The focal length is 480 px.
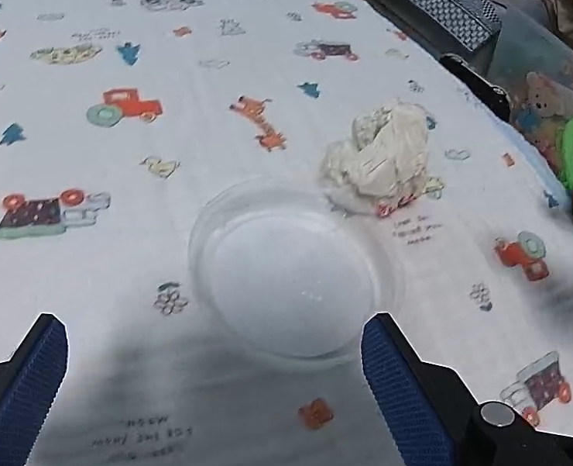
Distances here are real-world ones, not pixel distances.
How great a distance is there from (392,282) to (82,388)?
14.7 cm

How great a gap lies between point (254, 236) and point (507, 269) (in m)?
0.144

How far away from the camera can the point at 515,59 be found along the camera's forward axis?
0.814 m

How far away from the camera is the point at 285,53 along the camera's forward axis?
1.124 feet

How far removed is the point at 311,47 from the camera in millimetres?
358

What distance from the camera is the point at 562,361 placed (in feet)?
0.714

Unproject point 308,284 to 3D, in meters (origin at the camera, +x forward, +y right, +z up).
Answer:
(0.216, 0.010, -0.023)

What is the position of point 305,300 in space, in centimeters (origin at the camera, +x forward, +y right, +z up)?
(21.0, 0.9, -3.0)

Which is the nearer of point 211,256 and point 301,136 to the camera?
point 211,256

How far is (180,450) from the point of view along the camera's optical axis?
15.7cm

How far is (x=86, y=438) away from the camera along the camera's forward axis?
0.494ft

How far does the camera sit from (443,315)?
22.2 centimetres

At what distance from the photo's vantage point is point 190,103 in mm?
280

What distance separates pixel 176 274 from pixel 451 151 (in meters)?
0.203

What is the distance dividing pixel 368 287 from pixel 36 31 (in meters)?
0.299

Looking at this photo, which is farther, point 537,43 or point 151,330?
point 537,43

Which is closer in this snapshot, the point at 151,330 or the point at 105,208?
the point at 151,330

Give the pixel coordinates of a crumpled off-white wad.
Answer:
(379, 153)
